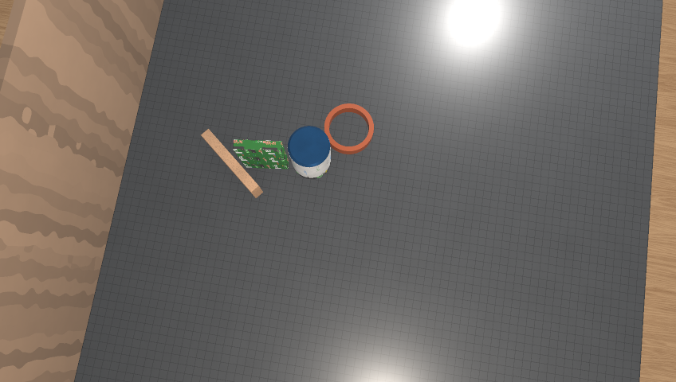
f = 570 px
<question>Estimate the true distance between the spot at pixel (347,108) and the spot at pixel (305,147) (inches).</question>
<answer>6.1 in.</answer>
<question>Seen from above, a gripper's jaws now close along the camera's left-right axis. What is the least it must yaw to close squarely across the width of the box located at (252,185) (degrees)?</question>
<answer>42 deg.</answer>
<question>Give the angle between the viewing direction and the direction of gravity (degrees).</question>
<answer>11 deg.</answer>
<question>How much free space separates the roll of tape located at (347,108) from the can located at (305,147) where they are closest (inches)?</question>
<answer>0.3 in.</answer>
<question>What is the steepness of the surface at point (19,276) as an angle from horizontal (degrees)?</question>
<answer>90 deg.</answer>
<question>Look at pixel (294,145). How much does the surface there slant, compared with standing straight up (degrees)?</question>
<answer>89 deg.</answer>
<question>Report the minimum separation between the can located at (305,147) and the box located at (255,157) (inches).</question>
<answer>0.3 in.</answer>
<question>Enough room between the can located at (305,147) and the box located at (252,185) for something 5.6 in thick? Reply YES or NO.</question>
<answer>NO.</answer>
